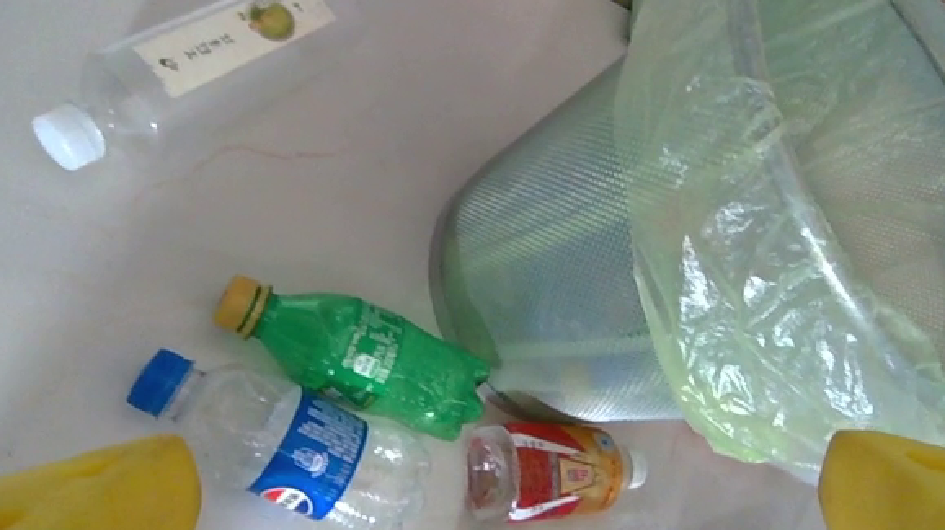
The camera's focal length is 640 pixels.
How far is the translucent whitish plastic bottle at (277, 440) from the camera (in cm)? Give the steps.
Real size: about 15.7 cm
Edges: (136, 380), (422, 501)
Apparent size = sqrt((422 - 136)^2 + (501 - 380)^2) = 311 px
Distance = focal length * real size / apparent size = 640 * 15.7 / 311 = 32.3 cm
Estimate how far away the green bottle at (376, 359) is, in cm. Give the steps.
Real size: about 15.8 cm
Edges: (220, 300), (479, 399)
Apparent size = sqrt((479 - 220)^2 + (399 - 300)^2) = 277 px
Distance = focal length * real size / apparent size = 640 * 15.8 / 277 = 36.5 cm
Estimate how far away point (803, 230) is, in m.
0.22
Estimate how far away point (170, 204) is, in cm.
36.9
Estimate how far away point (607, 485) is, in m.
0.42
